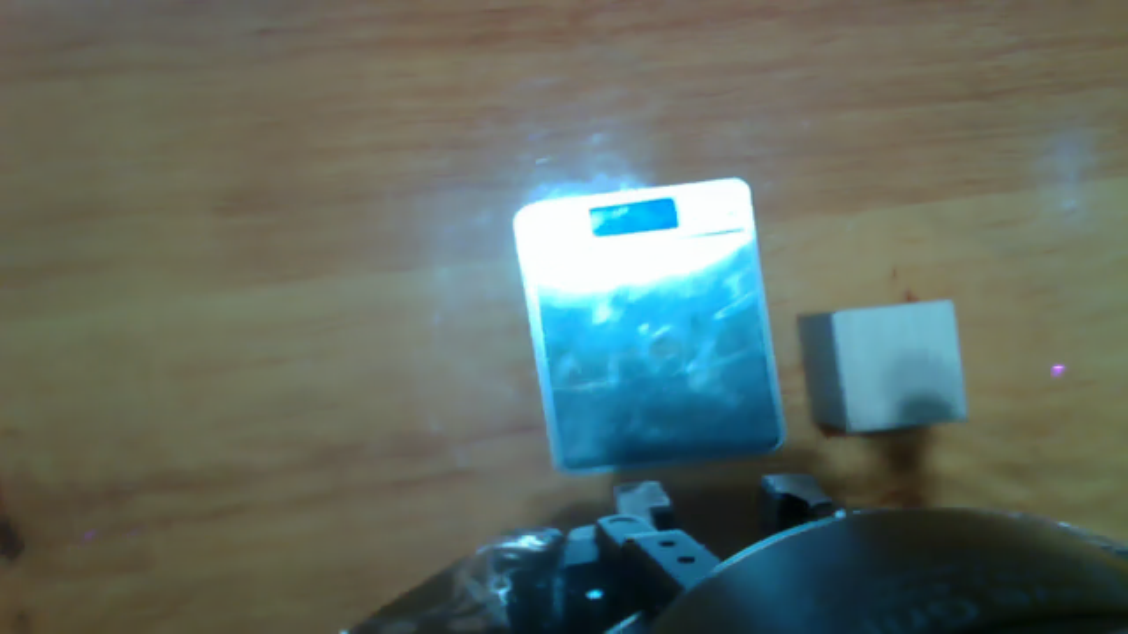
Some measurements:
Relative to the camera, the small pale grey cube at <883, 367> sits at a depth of 323 millimetres.
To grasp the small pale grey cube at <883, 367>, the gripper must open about 61 millimetres.
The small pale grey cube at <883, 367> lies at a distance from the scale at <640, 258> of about 113 millimetres.
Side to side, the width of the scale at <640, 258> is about 105 millimetres.
